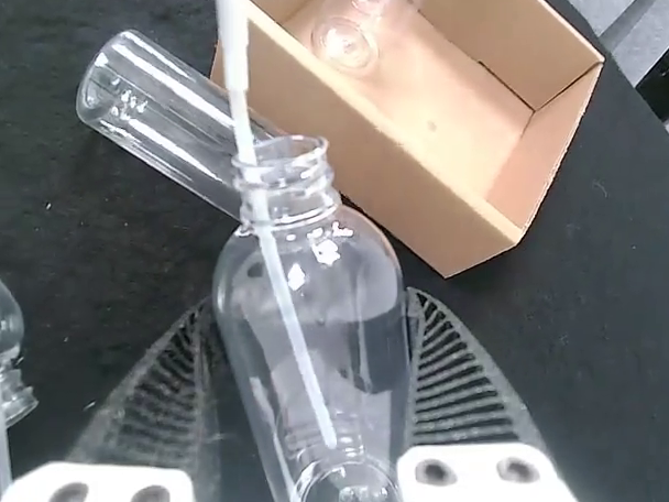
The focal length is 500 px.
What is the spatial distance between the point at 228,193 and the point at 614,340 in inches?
8.88

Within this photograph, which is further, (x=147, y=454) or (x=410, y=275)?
(x=410, y=275)

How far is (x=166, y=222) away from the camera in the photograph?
0.209m

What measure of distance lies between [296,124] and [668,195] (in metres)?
0.277

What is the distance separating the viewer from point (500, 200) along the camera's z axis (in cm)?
26.3

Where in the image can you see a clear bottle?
(310, 351)

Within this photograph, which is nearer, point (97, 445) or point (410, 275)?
point (97, 445)

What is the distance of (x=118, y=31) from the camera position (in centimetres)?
23.2

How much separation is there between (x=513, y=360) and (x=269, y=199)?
0.184 m

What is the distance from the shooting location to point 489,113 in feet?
1.018

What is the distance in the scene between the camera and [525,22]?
0.954 feet

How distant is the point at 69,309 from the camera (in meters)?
0.184

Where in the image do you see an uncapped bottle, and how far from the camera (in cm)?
(164,108), 19.7 cm

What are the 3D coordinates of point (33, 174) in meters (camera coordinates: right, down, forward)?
(-0.119, -0.030, 0.195)

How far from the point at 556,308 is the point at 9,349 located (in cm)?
25.2

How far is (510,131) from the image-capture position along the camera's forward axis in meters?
0.312

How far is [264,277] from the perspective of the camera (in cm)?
11.7

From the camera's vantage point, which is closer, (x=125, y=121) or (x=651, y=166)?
(x=125, y=121)

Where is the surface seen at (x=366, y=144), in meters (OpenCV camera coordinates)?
(0.014, -0.046, 0.214)
